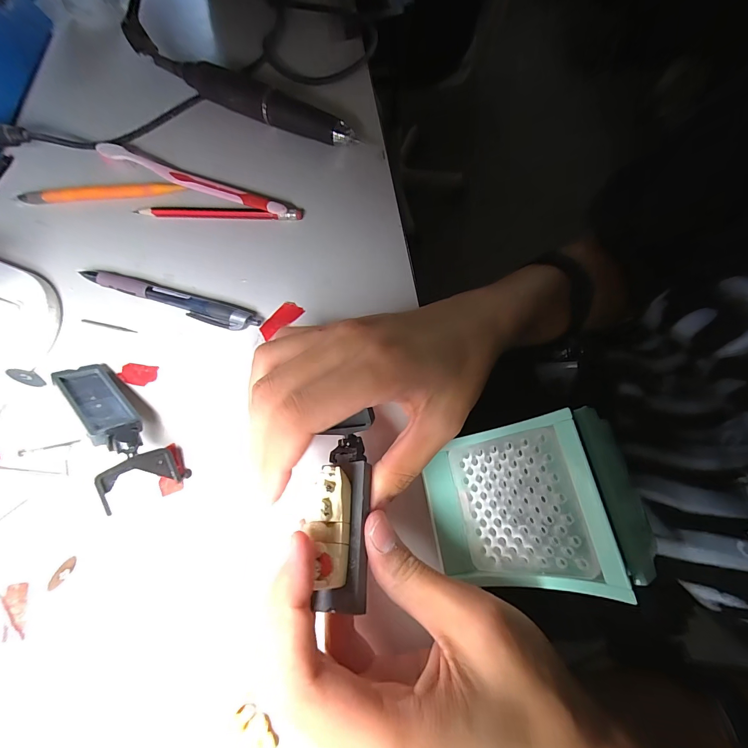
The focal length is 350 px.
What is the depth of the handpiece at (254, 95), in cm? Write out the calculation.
Edges: (153, 59), (355, 140)
Real span parallel to the image plane ≈ 18.7 cm
Apparent span = √((355 − 153)² + (140 − 59)²) = 218 px
Distance from the camera = focal length × real span ÷ apparent span = 350 × 18.7 ÷ 218 = 30.0 cm
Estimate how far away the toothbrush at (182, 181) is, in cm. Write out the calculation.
Edges: (95, 146), (288, 213)
Real span parallel to the image plane ≈ 16.3 cm
Apparent span = √((288 − 95)² + (213 − 146)²) = 204 px
Distance from the camera = focal length × real span ÷ apparent span = 350 × 16.3 ÷ 204 = 28.0 cm
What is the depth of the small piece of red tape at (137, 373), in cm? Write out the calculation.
Edges: (117, 373), (157, 378)
Real span parallel to the image plane ≈ 2.7 cm
Apparent span = √((157 − 117)² + (378 − 373)²) = 40 px
Distance from the camera = focal length × real span ÷ apparent span = 350 × 2.7 ÷ 40 = 23.6 cm
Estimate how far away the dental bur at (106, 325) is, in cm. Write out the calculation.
Edges: (81, 320), (137, 332)
Real span parallel to the image plane ≈ 4.1 cm
Apparent span = √((137 − 81)² + (332 − 320)²) = 57 px
Distance from the camera = focal length × real span ÷ apparent span = 350 × 4.1 ÷ 57 = 25.2 cm
